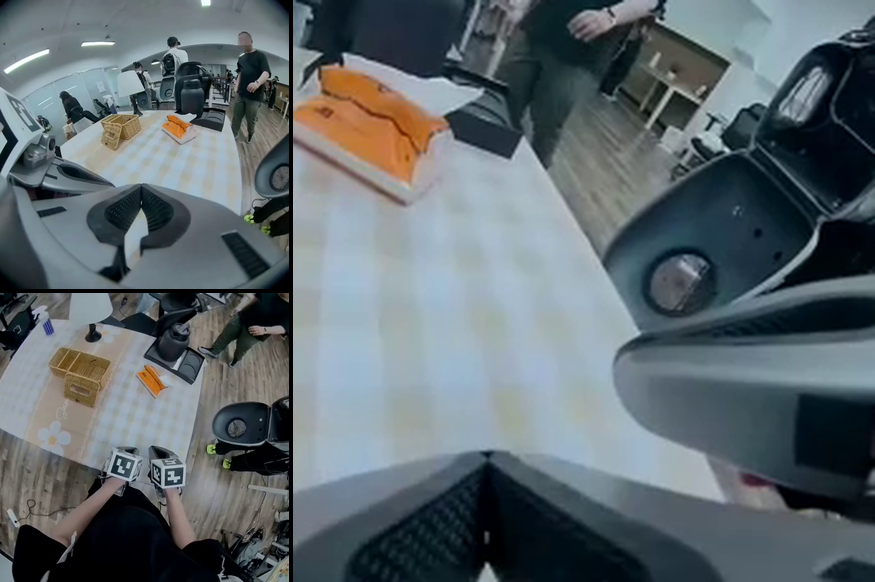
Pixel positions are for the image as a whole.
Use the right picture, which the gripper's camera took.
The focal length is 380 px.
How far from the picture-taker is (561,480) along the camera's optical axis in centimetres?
9.3

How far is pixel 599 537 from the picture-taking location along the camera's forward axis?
0.069m

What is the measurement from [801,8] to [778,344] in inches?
221.62

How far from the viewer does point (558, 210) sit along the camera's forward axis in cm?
48.4

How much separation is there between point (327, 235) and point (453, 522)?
0.839ft

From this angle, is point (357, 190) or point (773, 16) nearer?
point (357, 190)

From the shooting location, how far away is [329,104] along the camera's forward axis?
0.287 metres

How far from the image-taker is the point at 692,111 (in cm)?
472.4

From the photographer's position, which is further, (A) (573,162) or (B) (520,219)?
(A) (573,162)

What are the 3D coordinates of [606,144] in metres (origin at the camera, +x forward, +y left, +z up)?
(3.758, -0.265, 1.473)

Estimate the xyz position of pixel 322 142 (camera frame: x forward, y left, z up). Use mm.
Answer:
(283, 239, 141)

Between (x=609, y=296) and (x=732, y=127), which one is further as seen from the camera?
(x=732, y=127)

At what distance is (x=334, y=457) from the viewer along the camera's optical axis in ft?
0.532

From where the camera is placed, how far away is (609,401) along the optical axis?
308mm

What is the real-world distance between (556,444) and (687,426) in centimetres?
17.0

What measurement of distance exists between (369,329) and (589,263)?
26.1 cm

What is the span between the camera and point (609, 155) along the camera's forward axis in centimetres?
354.0
